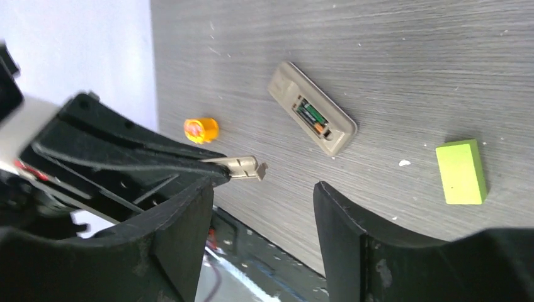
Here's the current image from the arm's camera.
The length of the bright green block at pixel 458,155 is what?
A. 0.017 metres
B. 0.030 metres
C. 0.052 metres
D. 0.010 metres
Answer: C.
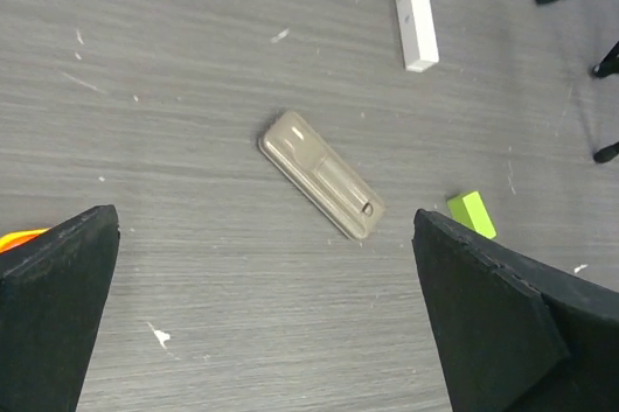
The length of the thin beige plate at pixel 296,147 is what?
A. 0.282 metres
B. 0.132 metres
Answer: B.
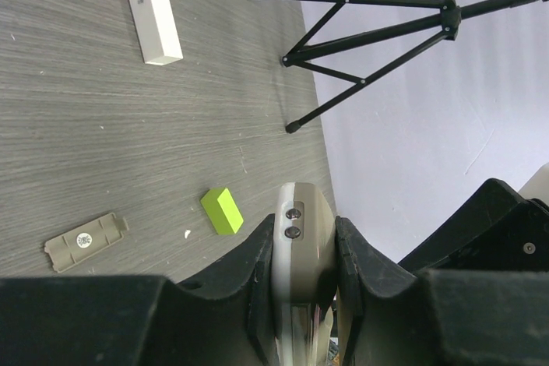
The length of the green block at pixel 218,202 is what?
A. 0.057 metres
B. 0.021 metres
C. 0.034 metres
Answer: A.
